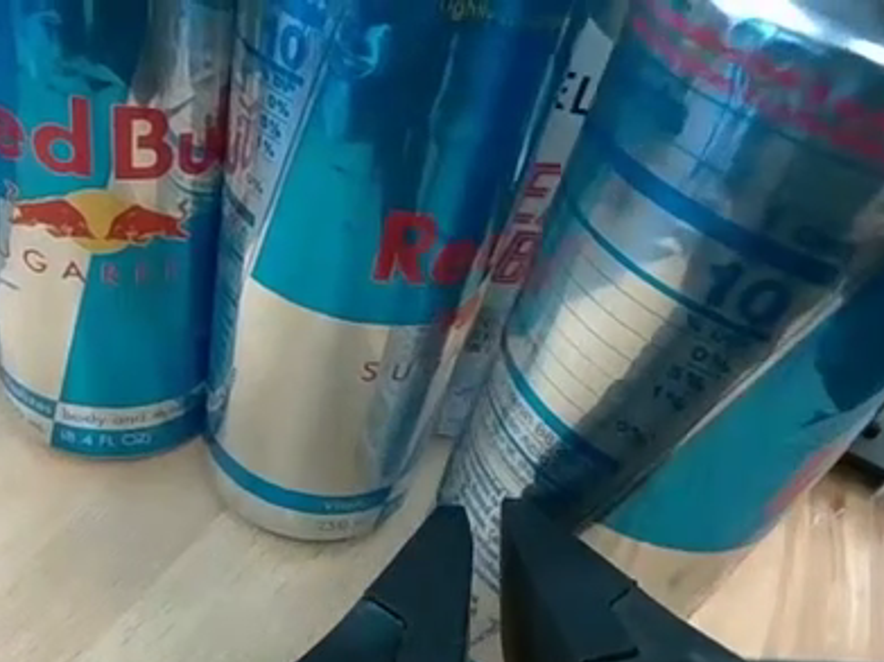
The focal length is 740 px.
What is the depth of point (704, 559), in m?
0.108
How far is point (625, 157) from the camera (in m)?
0.082
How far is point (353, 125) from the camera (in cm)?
9.7
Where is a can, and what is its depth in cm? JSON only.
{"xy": [833, 150], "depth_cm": 6.9}
